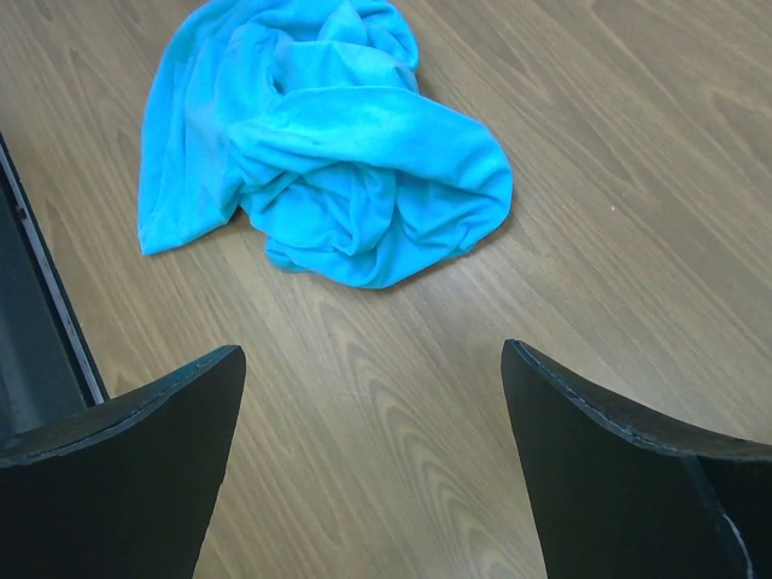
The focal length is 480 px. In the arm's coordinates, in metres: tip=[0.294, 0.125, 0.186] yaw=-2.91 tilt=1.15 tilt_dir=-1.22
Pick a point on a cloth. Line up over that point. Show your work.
Cloth: at (287, 115)
Spot straight below the gripper: (445, 387)
Gap right in the picture ≈ -0.077 m
Gap up in the picture ≈ 0.157 m
Picture right, in the arm's axes = (cos(yaw), sin(yaw)) = (cos(-2.91), sin(-2.91)) = (-0.973, -0.230)
Picture up, in the arm's axes = (-sin(yaw), cos(yaw)) = (0.230, -0.973)
Move = gap right × picture right + gap up × picture up = -0.077 × (-0.973, -0.230) + 0.157 × (0.230, -0.973) = (0.111, -0.135) m
Goal = tip + move = (0.294, 0.125) + (0.111, -0.135) = (0.405, -0.010) m
Distance to move = √(0.111² + (-0.135)²) = 0.175 m
Lined up already (within 0.02 m)? 0.175 ≥ 0.02, so no
